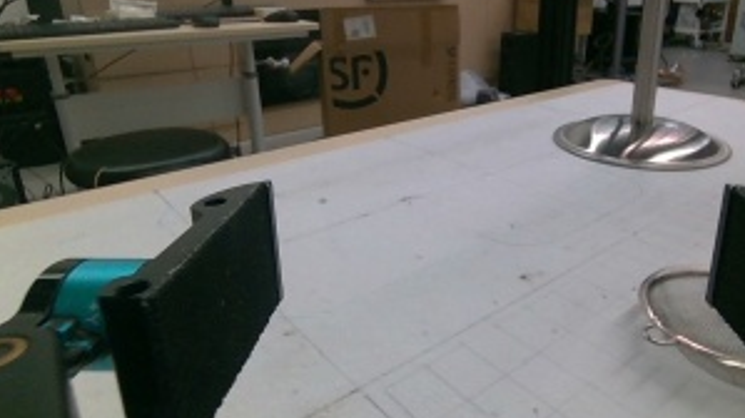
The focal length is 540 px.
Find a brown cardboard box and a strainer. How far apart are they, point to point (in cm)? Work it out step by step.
Brown cardboard box: at (392, 43), depth ≈ 193.5 cm
Strainer: at (676, 282), depth ≈ 26.0 cm
Difference across the image ≈ 61.3 cm
Depth difference = 193.5 - 26.0 = 167.5 cm
Total distance = sqrt(difference across the image^2 + depth difference^2) = sqrt(61.3^2 + 167.5^2) = 178.4 cm
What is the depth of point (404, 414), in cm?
18.3
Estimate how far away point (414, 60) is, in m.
1.980
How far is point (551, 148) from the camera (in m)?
0.463
